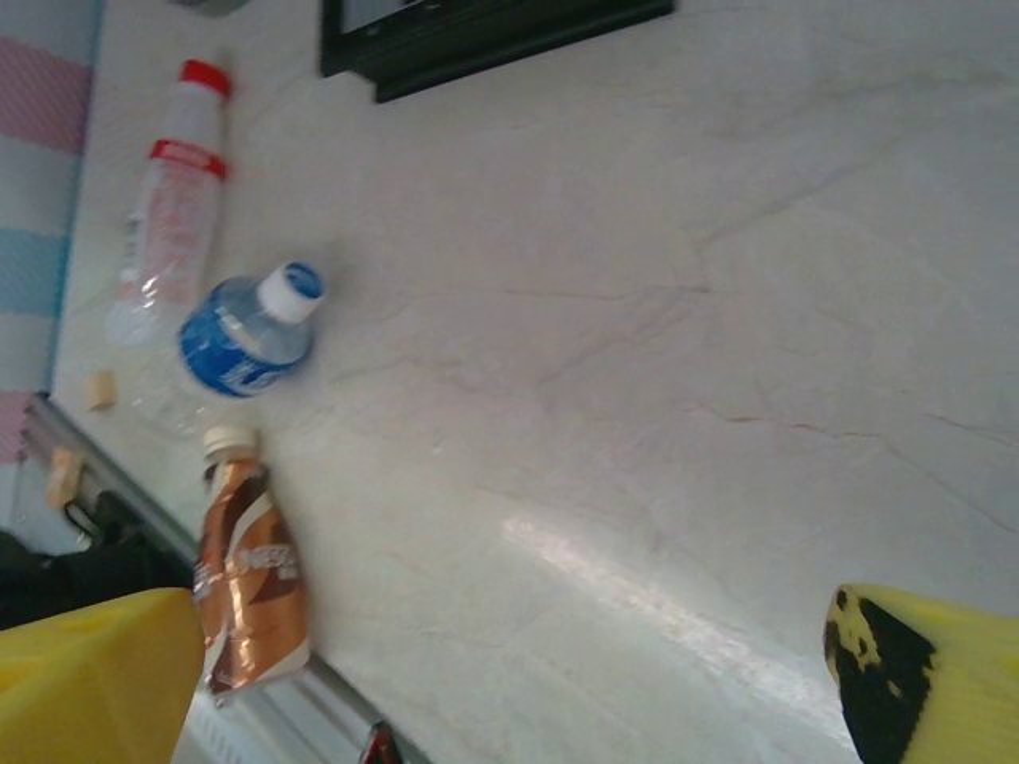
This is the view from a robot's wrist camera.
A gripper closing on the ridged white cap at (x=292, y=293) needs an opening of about 35 mm.
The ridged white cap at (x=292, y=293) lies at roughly 341 mm from the camera.
